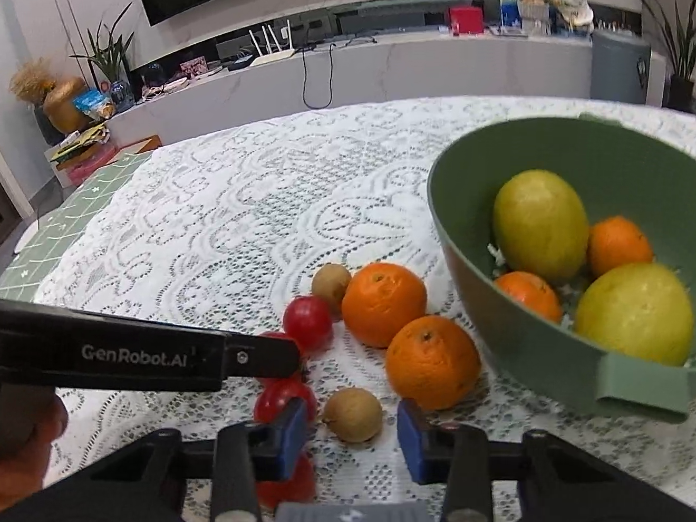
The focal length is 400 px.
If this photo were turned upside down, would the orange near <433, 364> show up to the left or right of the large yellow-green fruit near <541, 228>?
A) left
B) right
B
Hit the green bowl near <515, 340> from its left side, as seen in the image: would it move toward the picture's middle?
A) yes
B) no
B
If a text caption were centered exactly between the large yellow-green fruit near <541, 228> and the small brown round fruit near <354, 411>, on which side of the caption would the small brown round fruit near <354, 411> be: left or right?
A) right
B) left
B
